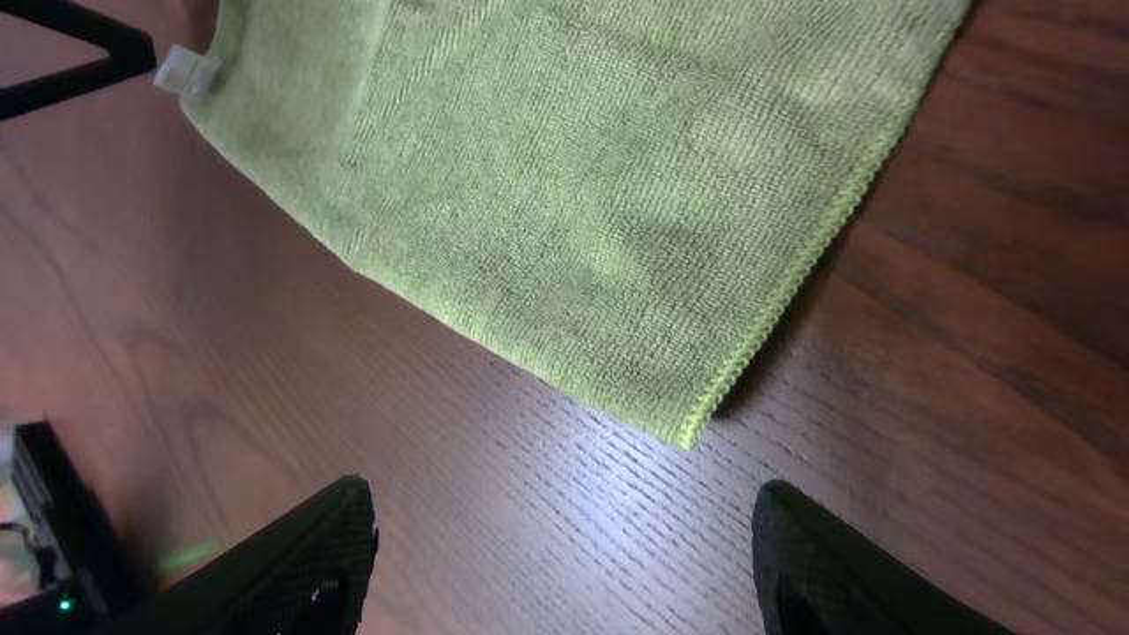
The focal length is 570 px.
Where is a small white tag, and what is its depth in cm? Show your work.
Position in the image: (186, 73)
Edge pixels: (178, 93), (195, 54)
Size in the image = √((195 − 178)² + (93 − 54)²) = 43 px
Real size ≈ 2.2 cm
Distance = focal length × real size / size in the image = 570 × 2.2 / 43 = 29.2 cm
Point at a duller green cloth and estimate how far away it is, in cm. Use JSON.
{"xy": [583, 166], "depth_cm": 17.0}
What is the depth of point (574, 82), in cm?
17.2
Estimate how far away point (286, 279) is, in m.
0.273
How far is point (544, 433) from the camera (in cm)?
19.3
